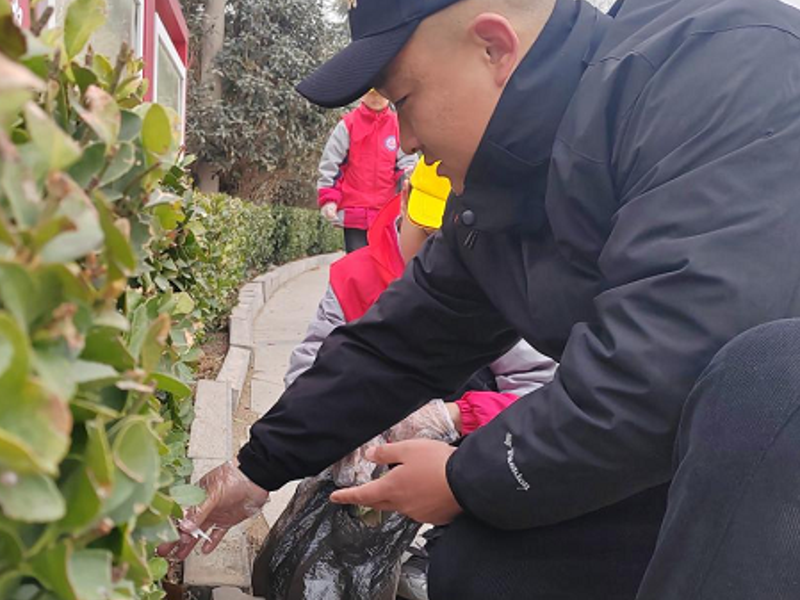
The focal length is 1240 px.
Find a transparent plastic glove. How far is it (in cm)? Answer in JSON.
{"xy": [216, 511], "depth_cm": 147.9}
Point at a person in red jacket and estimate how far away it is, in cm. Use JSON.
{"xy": [364, 292], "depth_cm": 205.3}
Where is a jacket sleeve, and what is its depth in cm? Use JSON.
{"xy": [693, 266], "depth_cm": 112.7}
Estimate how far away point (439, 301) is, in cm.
153.9
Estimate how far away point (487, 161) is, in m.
1.356
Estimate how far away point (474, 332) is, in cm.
156.1
